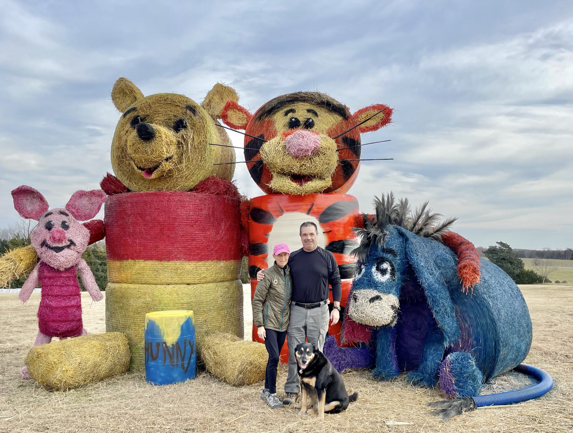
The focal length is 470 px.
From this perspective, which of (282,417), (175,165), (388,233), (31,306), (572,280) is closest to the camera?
(282,417)

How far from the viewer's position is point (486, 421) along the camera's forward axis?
10.2 ft

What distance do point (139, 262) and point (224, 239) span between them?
2.84ft

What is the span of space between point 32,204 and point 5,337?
9.77ft

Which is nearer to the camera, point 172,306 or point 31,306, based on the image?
point 172,306

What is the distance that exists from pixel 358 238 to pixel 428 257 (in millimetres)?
889

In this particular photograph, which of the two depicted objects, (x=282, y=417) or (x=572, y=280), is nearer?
(x=282, y=417)

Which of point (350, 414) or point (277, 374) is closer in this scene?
point (350, 414)

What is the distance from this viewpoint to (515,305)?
4.04 m

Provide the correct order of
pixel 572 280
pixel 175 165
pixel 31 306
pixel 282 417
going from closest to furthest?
pixel 282 417
pixel 175 165
pixel 31 306
pixel 572 280

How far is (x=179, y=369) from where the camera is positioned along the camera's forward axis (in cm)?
410

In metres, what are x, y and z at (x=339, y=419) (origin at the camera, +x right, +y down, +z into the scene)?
(0.35, 1.35, 3.09)

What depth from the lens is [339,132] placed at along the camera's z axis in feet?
15.6

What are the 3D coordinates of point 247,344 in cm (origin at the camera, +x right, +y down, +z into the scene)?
(-35, 114, 416)

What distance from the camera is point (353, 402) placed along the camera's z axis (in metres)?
3.47

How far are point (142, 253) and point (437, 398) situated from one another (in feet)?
9.66

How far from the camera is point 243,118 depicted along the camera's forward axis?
512cm

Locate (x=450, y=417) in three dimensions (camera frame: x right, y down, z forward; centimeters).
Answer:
(111, 136, 315)

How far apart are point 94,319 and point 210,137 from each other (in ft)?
18.3

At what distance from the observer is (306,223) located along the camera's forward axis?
3.60 metres

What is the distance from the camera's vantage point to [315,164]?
4.34 m

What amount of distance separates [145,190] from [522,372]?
409 centimetres

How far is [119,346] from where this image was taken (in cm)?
430
